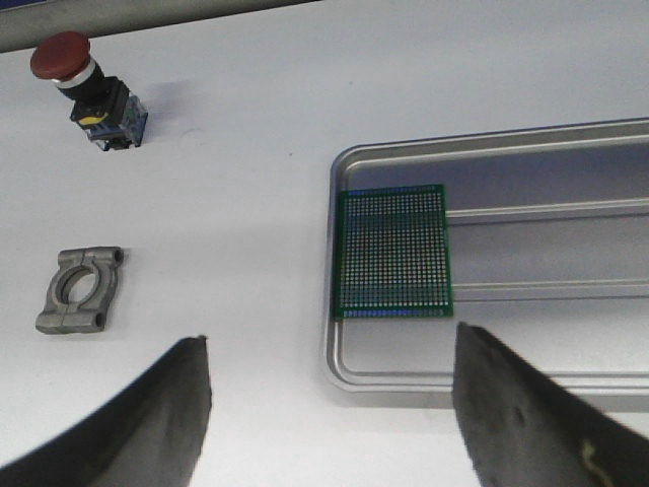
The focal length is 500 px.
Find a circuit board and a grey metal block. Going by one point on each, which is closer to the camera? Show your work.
Circuit board: at (394, 254), depth ≈ 27.1 cm
Grey metal block: at (81, 290), depth ≈ 30.4 cm
Depths: 27.1 < 30.4
Closer: circuit board
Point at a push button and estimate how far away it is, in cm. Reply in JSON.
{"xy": [85, 85], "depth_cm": 31.5}
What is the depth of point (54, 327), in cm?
28.3
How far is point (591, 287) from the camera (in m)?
0.241
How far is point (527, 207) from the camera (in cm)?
26.9
